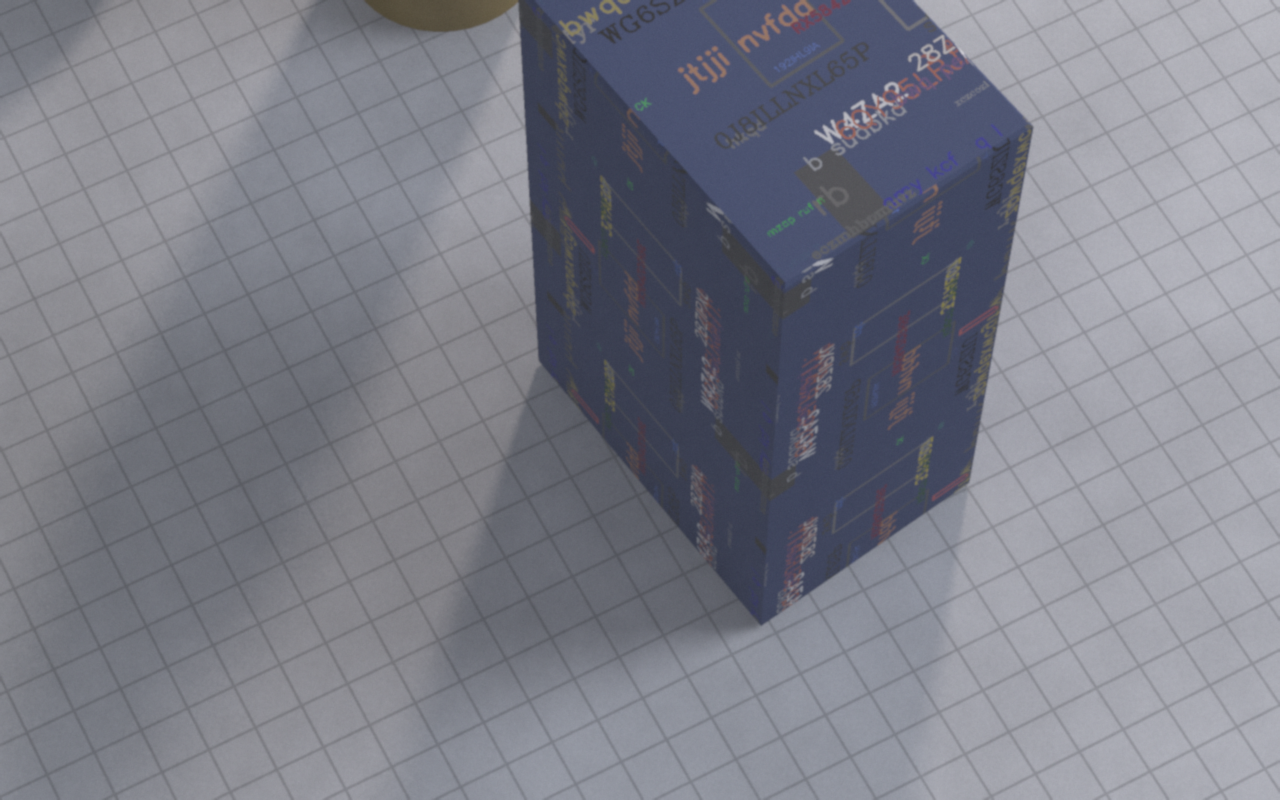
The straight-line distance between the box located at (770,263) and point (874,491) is 12.8 cm.
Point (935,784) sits 78.7 cm from the camera.
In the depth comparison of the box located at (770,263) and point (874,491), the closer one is the box located at (770,263).
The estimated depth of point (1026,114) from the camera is 87.4 cm.
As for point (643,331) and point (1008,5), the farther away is point (1008,5).
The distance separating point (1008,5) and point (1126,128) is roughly 4.7 cm.
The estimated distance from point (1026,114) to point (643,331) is 16.2 cm.
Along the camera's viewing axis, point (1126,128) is 87.2 cm out.
